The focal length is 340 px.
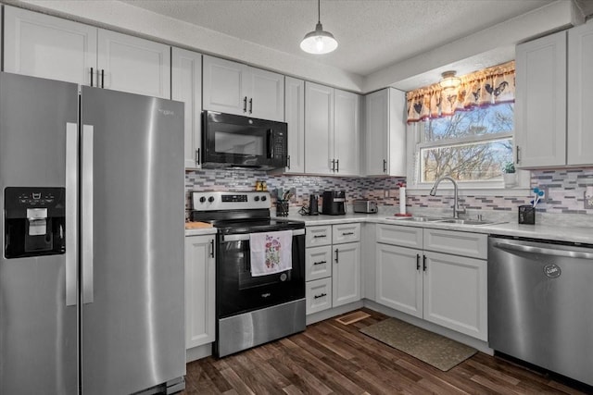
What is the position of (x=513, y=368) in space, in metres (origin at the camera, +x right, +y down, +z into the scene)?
(1.39, 1.09, 2.14)

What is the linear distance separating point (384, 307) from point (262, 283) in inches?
50.1

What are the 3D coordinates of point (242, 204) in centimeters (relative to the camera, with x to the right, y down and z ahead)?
(-49, 7, 302)

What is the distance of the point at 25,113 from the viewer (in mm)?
1489

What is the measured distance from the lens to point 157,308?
1866 mm

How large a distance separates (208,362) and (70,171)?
1.48 meters

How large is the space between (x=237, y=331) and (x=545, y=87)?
8.89ft

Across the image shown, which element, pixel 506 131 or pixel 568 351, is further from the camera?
pixel 506 131

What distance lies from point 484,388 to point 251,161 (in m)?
2.19

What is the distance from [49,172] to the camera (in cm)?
154

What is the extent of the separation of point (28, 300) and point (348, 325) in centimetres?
222

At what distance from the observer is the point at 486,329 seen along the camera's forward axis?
7.54ft

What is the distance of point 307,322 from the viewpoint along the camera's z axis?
286 centimetres

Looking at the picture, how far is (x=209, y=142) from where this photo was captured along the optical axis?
257 cm

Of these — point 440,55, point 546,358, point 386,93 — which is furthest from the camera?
point 386,93

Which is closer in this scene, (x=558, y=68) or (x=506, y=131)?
(x=558, y=68)

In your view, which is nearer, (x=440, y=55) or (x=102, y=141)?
(x=102, y=141)

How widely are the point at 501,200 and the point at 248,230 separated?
2.13 meters

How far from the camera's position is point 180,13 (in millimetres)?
2324

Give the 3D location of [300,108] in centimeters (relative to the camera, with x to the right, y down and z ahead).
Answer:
(4, -84, 317)

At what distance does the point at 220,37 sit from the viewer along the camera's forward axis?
2.61 meters

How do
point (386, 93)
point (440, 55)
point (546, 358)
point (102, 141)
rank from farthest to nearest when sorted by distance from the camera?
point (386, 93) → point (440, 55) → point (546, 358) → point (102, 141)

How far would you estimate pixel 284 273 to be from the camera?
2.61 m
